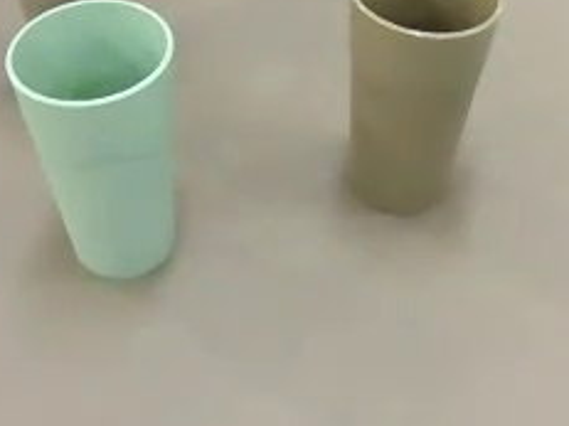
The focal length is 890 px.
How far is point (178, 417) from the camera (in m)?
0.500
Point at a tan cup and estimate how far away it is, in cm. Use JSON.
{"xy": [424, 6], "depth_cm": 52.1}
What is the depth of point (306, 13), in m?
0.717
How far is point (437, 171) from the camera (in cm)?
54.1
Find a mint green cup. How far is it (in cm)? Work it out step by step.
Pixel: (92, 60)
Edge pixels: (34, 140), (172, 138)
Span in the image = sqrt((172 - 34)^2 + (140 - 138)^2) = 138 px
Actual span: about 7.4 cm
Distance from the camera = focal length * actual span / span in the image = 890 * 7.4 / 138 = 47.7 cm
